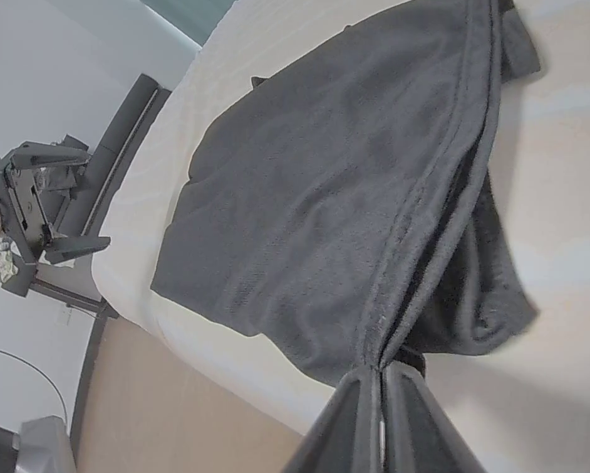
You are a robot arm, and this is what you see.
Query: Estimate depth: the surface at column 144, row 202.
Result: 22.4 inches
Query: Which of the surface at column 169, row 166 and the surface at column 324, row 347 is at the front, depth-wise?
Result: the surface at column 324, row 347
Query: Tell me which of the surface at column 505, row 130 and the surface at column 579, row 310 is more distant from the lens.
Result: the surface at column 505, row 130
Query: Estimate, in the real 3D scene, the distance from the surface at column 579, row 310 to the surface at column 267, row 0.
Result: 31.8 inches
